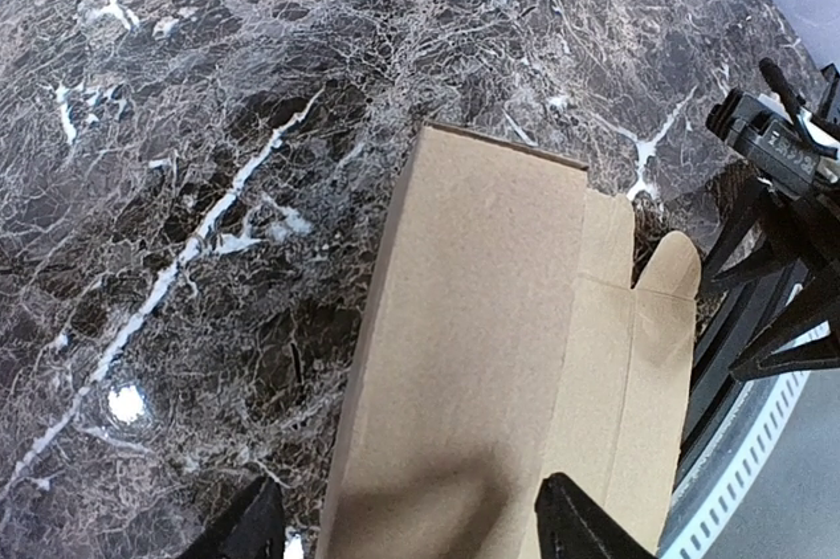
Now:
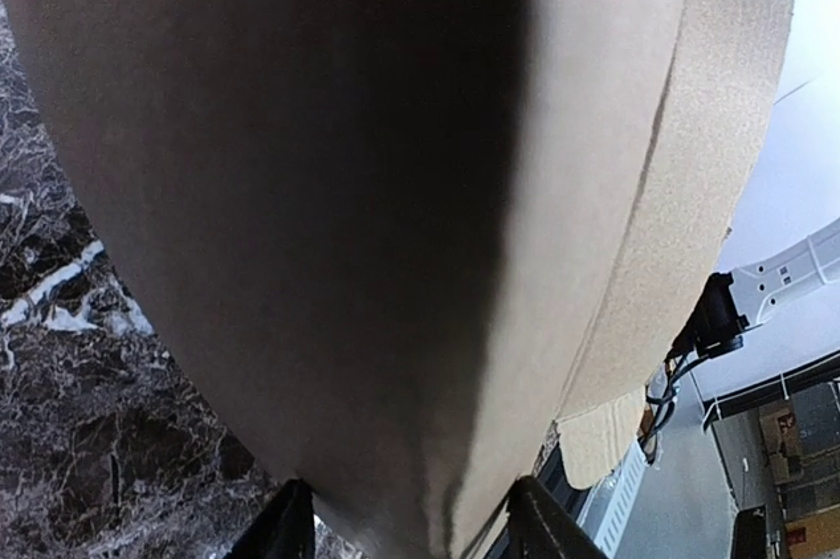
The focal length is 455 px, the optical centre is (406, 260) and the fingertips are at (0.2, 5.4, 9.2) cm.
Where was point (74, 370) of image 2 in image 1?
[248, 281]
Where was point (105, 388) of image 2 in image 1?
[277, 289]
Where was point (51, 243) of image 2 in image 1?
[204, 184]
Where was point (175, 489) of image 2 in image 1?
[349, 362]
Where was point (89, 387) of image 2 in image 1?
[263, 292]
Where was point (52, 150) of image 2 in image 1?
[182, 108]
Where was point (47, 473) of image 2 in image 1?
[239, 370]
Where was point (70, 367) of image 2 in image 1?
[245, 280]
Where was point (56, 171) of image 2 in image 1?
[190, 123]
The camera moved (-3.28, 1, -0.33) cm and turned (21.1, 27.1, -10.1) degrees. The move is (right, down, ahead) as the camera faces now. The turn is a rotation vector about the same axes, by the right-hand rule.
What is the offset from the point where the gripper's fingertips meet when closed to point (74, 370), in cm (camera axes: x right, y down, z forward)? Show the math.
Match in image 1: (248, 281)
Lens distortion: too large to triangulate
Depth by eye ≈ 12.8 cm
Right of the camera ≈ -11.7 cm
Down from the camera ≈ 3.9 cm
From the fingertips = (right, down, depth) - fingertips = (-11.7, 3.9, 12.8) - (0.2, 5.4, 9.2) = (-11.9, -1.5, 3.6) cm
Between the fingers? no
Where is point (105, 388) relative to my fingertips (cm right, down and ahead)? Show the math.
Match in image 1: (277, 289)
Lens distortion: too large to triangulate
Depth by eye ≈ 13.4 cm
Right of the camera ≈ -10.8 cm
Down from the camera ≈ 4.6 cm
From the fingertips = (right, down, depth) - fingertips = (-10.8, 4.6, 13.4) - (0.2, 5.4, 9.2) = (-11.0, -0.8, 4.2) cm
Between the fingers? no
